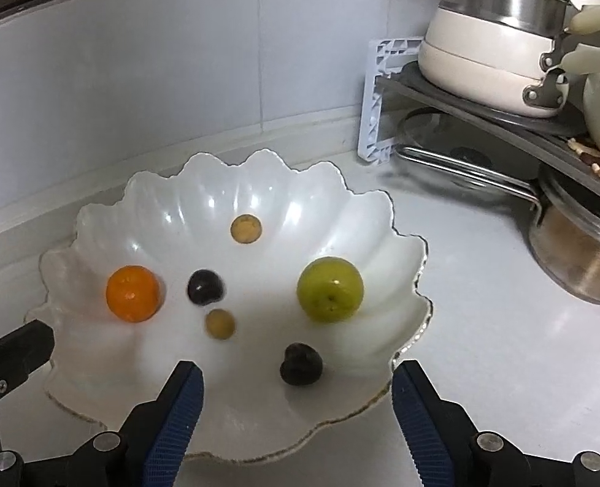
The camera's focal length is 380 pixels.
So how far away from us is point (359,71) in this picture? Tell me briefly.
45.9 cm or so.

Please report the distance between the lens and point (261,322). Answer in a sentence.
Point (261,322) sits about 28.1 cm away.

camera distance: point (29,122) less than point (345,113)? Answer yes or no.
Yes

How far does point (1,293) lie from the point of view of this shot? Tell me briefly.
About 30.1 cm.

What distance separates point (150,168) from point (345,113)? Tell me briefly.
Around 26.2 cm.

What's the 3D distance point (526,11) to point (261,322)? Tell me briefly.
About 37.1 cm.

how far away is point (526,11) from the camera in this shot
Tell me briefly.
Roughly 25.9 cm.

Say the depth of point (150,168). Tell me briefly.
Roughly 38.6 cm.

